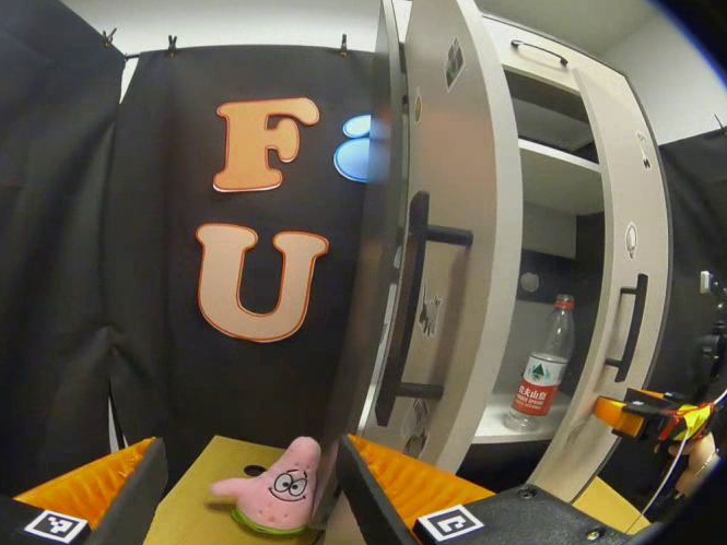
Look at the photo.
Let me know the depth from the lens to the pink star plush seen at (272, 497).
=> around 449mm
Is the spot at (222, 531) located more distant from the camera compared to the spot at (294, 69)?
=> no
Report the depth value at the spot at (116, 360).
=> around 702mm
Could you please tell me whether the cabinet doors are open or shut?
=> Open
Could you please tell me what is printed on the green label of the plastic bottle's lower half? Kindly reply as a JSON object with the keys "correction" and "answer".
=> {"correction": "The lower part of the bottle's label is red, not green.", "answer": "White Chinese characters"}
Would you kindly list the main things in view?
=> Cabinet, plastic bottle, pink plush toy, wall letters, black curtains, gripper fingers
